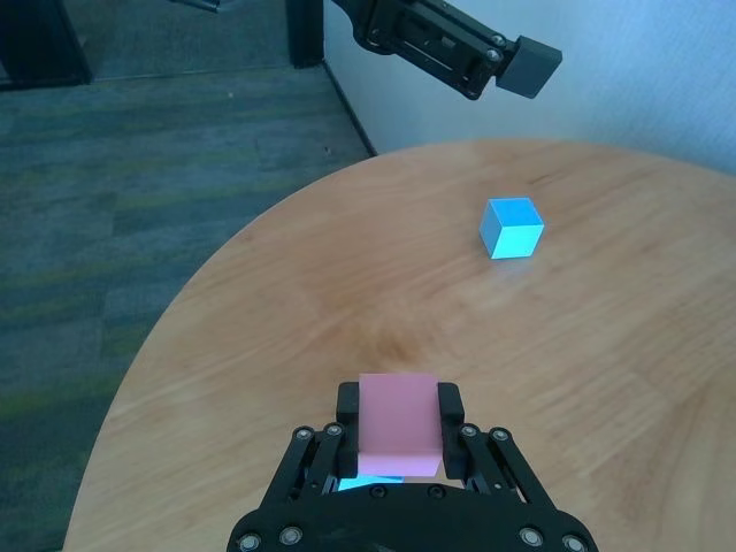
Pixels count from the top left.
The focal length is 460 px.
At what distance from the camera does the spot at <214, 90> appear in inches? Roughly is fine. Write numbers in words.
Seventy-nine inches.
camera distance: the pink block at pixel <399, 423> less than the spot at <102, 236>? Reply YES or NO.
YES.
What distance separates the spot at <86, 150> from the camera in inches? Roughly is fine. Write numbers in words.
Sixty-six inches.
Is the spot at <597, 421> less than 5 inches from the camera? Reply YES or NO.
NO.
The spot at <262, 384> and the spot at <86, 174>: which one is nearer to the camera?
The spot at <262, 384>.
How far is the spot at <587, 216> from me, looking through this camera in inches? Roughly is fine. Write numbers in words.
Fourteen inches.
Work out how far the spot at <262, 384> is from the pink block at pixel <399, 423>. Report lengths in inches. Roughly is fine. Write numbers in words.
Five inches.
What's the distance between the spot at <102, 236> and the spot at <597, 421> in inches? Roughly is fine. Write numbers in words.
Fifty-eight inches.
